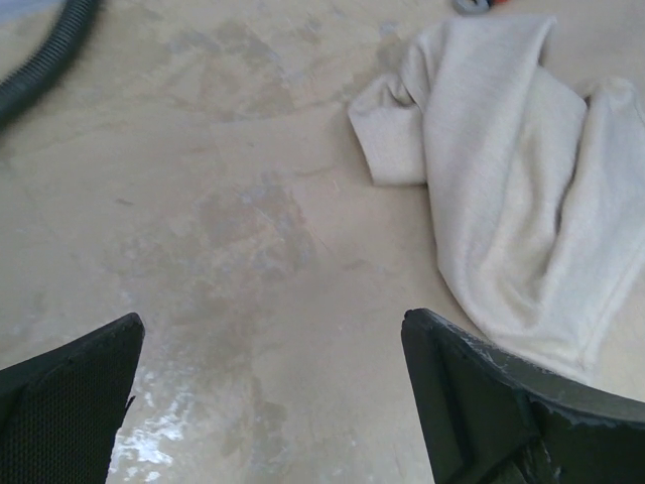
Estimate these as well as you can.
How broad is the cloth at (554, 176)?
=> 10 in
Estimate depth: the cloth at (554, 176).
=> 12 in
